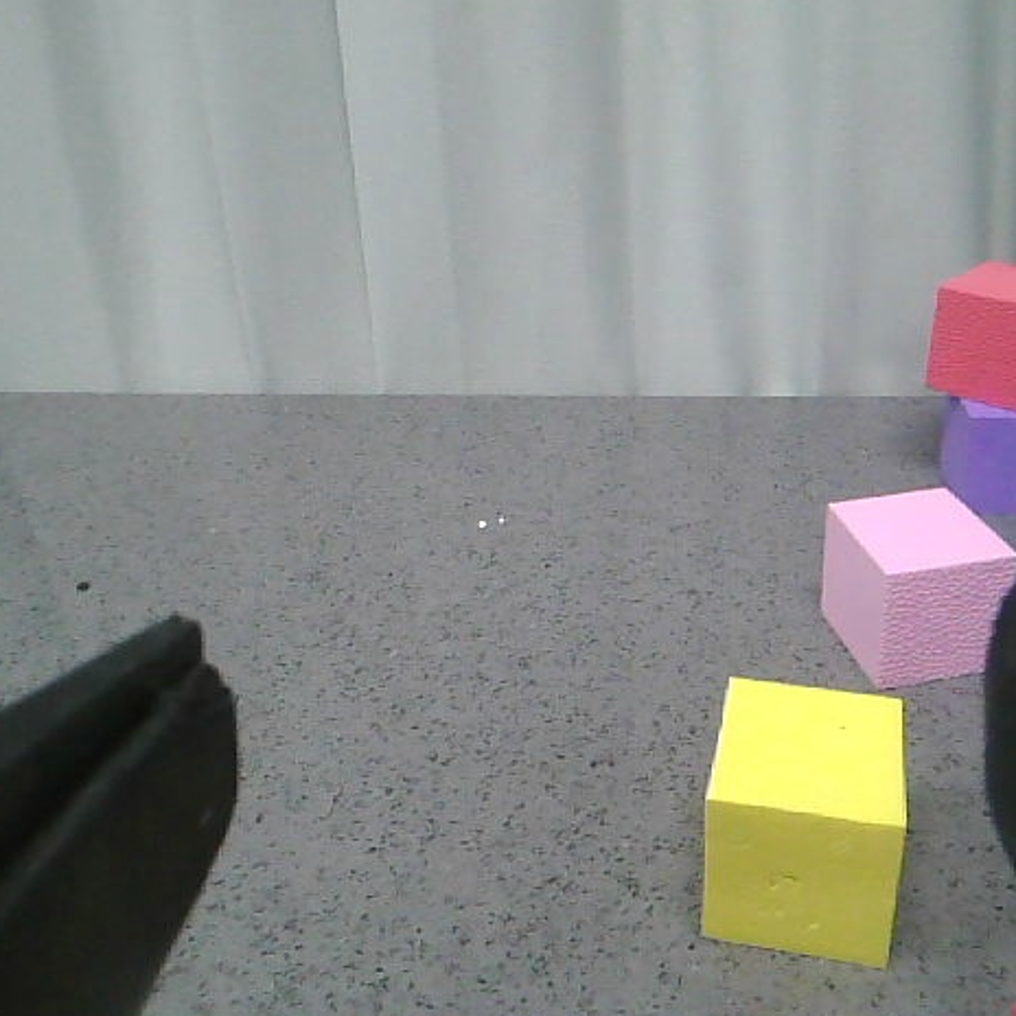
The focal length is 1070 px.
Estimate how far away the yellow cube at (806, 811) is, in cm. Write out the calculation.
Actual span: about 8.2 cm
Endpoints: (788, 949), (823, 691)
Span in the image = sqrt((823 - 788)^2 + (949 - 691)^2) = 260 px
Depth = focal length * actual span / span in the image = 1070 * 8.2 / 260 = 33.7 cm
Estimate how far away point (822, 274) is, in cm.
71.2
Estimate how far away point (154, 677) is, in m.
0.084
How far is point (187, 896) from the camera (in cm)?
8.9
